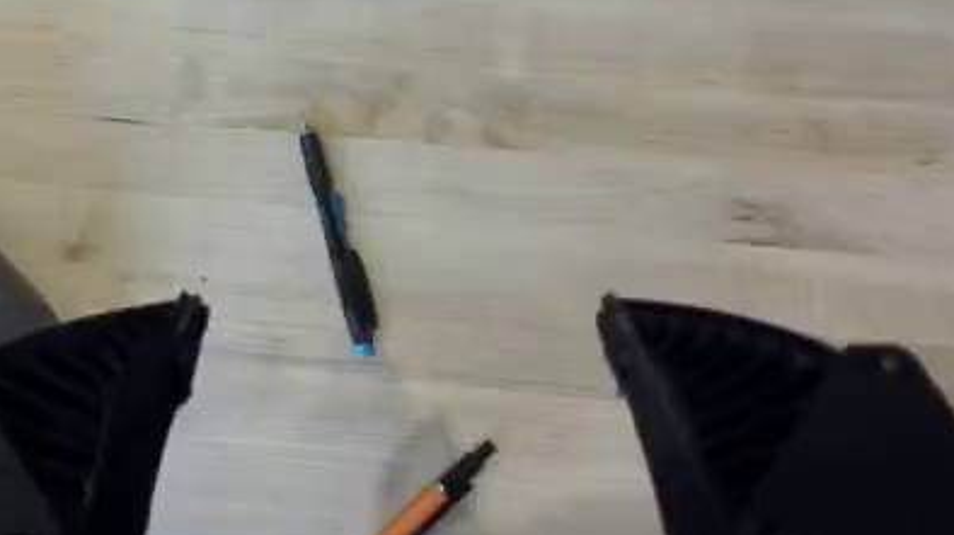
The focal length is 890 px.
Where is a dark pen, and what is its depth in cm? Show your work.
Position in the image: (352, 284)
Endpoints: (312, 128), (371, 355)
Span in the image = sqrt((371 - 312)^2 + (355 - 128)^2) = 235 px
Actual span: about 13.8 cm
Depth = focal length * actual span / span in the image = 890 * 13.8 / 235 = 52.3 cm
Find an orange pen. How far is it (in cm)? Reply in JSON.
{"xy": [449, 490], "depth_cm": 45.2}
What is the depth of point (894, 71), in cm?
50.8
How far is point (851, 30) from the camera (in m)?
0.518
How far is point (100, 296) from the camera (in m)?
0.506
